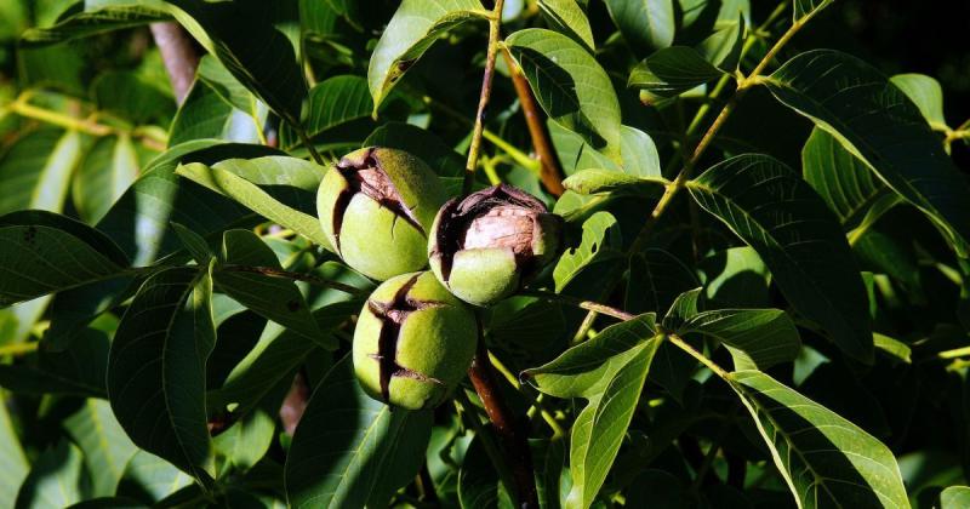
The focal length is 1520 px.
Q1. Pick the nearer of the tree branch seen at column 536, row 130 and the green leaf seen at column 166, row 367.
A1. The green leaf

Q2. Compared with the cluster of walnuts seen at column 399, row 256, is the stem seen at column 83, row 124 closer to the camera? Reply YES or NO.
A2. NO

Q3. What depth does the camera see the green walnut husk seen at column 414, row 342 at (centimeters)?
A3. 52.3 cm

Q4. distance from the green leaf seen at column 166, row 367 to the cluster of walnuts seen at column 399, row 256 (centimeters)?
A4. 9.5 cm

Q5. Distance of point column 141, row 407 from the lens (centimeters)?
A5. 54.7 cm

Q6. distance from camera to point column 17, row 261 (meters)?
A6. 0.553 m

